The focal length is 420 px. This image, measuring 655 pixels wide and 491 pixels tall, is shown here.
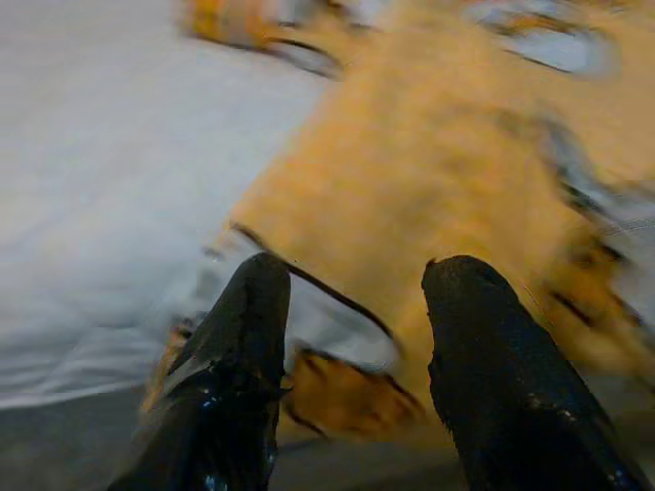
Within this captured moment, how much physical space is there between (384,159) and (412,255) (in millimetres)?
83

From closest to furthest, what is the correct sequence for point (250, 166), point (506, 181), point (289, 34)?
point (506, 181)
point (250, 166)
point (289, 34)

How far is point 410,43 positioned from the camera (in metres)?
0.39

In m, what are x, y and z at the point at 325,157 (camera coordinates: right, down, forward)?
(-0.001, -0.071, 0.347)

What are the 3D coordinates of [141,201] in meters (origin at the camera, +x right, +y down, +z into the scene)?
(-0.167, -0.037, 0.376)

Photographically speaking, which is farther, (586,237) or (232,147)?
(232,147)

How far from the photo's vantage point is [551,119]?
0.35m

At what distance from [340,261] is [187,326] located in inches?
5.37

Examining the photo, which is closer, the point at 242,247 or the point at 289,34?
the point at 242,247

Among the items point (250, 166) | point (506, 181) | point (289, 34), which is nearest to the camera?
point (506, 181)

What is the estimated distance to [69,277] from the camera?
0.34 m

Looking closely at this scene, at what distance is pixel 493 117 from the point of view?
34.5cm

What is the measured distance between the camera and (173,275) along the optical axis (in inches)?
13.56

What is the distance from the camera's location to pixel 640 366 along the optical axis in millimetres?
344

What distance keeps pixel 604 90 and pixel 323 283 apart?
1.183 feet

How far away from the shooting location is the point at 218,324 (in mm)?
74

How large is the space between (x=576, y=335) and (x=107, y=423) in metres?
0.43

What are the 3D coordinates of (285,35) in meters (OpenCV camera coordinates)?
(-0.055, -0.272, 0.544)

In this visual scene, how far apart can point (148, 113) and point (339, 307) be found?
33.1 centimetres

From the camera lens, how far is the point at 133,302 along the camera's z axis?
339mm

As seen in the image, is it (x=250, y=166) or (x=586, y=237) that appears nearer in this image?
(x=586, y=237)

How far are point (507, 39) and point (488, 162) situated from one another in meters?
0.29

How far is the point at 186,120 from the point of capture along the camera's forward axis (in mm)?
468
